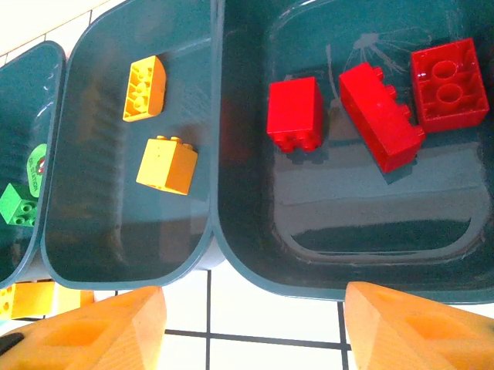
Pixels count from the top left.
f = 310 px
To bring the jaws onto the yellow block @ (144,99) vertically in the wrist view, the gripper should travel 2cm up.
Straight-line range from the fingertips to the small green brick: 33cm.
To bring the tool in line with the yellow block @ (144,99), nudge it left.
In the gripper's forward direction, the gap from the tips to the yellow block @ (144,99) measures 23cm.
